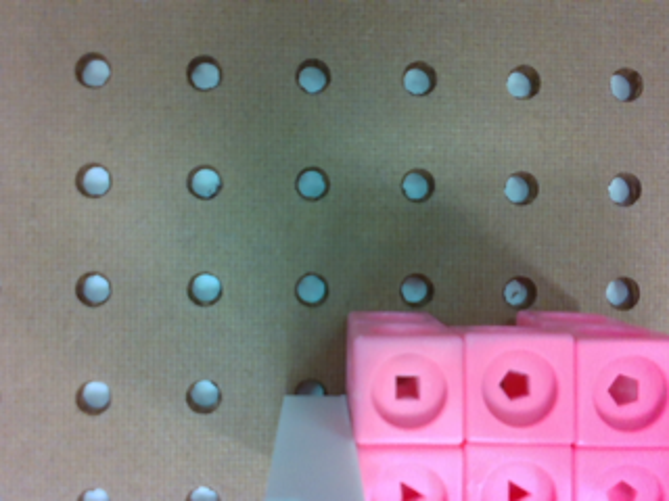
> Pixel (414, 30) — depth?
It's 15.0 centimeters away.
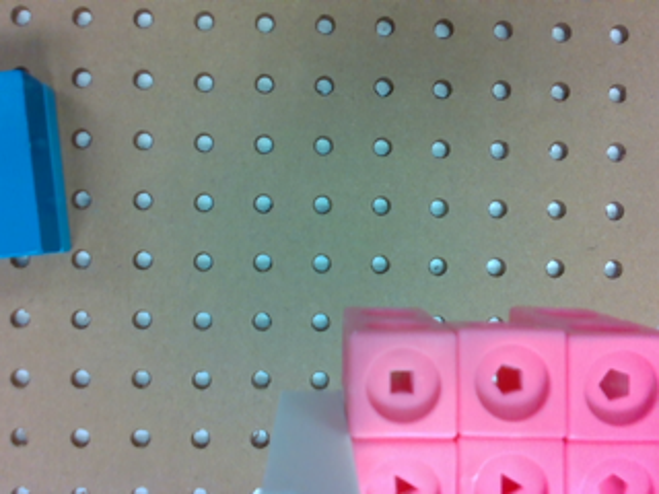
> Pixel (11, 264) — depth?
It's 25.9 centimeters away.
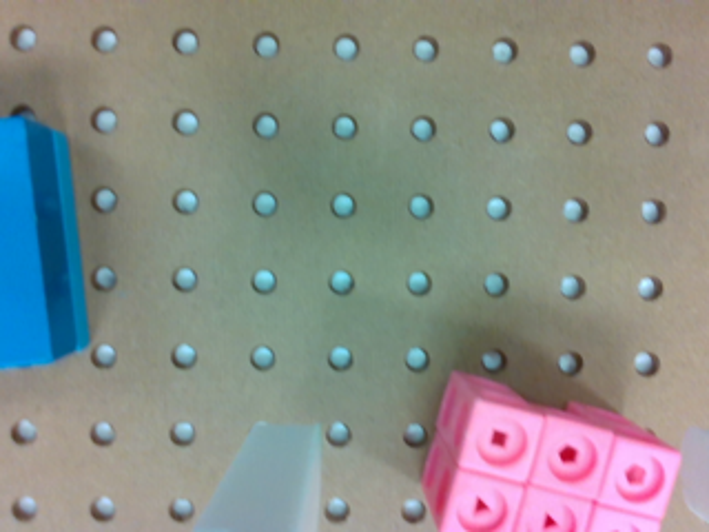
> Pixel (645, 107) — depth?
It's 20.7 centimeters away.
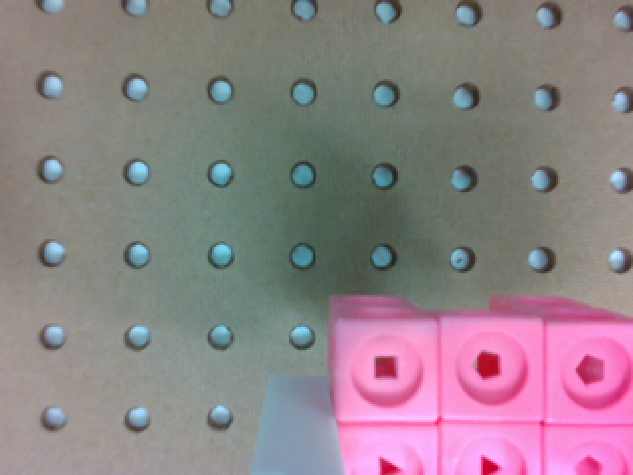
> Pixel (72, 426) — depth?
It's 18.3 centimeters away.
